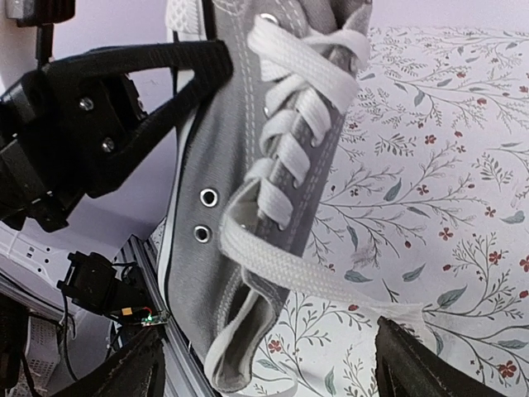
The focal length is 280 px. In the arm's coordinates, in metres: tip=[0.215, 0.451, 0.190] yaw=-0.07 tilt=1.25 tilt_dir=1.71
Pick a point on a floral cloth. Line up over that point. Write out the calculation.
Floral cloth: pixel (421, 222)
Spot straight below the gripper: (379, 370)
Offset right in the image: about 0.078 m
Offset up in the image: about 0.133 m
Image right, in the arm's axes = (cos(yaw), sin(yaw)) = (cos(-0.07), sin(-0.07)) = (0.998, -0.070)
Image up, in the arm's axes = (-sin(yaw), cos(yaw)) = (0.070, 0.998)
Move = offset right * image right + offset up * image up = 0.078 * (0.998, -0.070) + 0.133 * (0.070, 0.998) = (0.087, 0.127) m
Target = tip + move = (0.215, 0.451) + (0.087, 0.127) = (0.302, 0.578) m
Length of the move = sqrt(0.087^2 + 0.127^2) = 0.154 m
Lined up before the move (within 0.02 m)? 0.154 >= 0.02, so no
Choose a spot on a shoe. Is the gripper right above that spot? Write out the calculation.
Shoe: pixel (306, 35)
Spot straight below the gripper: (379, 370)
Offset right in the image: about 0.055 m (measured in the arm's xy plane; from this camera angle, the point appears left of the landing spot)
Offset up in the image: about 0.070 m
Image right, in the arm's axes = (cos(yaw), sin(yaw)) = (cos(-0.07), sin(-0.07)) = (0.998, -0.070)
Image up, in the arm's axes = (-sin(yaw), cos(yaw)) = (0.070, 0.998)
Move = offset right * image right + offset up * image up = 0.055 * (0.998, -0.070) + 0.070 * (0.070, 0.998) = (0.060, 0.066) m
Target = tip + move = (0.215, 0.451) + (0.060, 0.066) = (0.275, 0.517) m
Length of the move = sqrt(0.060^2 + 0.066^2) = 0.089 m
Lined up (within 0.02 m)? 0.089 >= 0.02, so no
